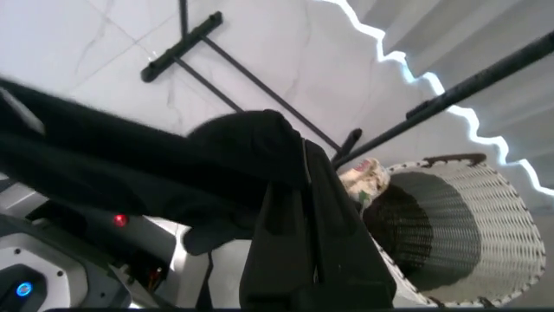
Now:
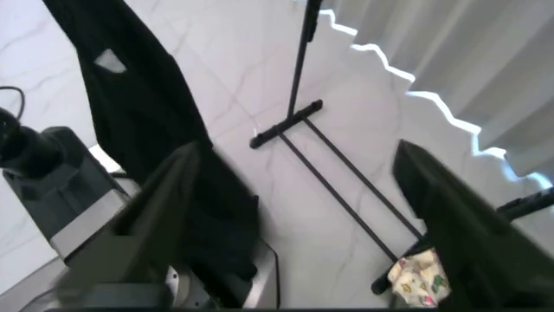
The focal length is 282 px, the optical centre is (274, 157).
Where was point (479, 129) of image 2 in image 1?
[383, 33]
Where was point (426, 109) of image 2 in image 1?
[333, 15]
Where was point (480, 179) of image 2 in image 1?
[385, 84]
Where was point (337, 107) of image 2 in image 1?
[239, 20]
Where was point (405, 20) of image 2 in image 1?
out of view
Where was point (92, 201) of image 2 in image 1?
out of view
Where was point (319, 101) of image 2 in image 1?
[218, 14]
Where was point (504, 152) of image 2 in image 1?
[404, 55]
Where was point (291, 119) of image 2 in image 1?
[187, 39]
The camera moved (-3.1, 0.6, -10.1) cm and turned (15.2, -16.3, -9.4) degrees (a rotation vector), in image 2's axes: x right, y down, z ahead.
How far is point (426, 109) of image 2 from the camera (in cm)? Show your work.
In image 1: (333, 15)
Lens distortion: small
Corrected for the turn = (333, 15) rotated by (-15.2, 16.3, 9.4) degrees = (433, 107)
Shift in x = 433 - 426 = 7 px, too small to triangulate
Depth: about 135.7 cm
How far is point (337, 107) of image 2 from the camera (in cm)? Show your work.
In image 1: (239, 20)
Lens distortion: small
Corrected for the turn = (239, 20) rotated by (-15.2, 16.3, 9.4) degrees = (335, 105)
Shift in x = 335 - 337 = -2 px, too small to triangulate
Depth: about 133.4 cm
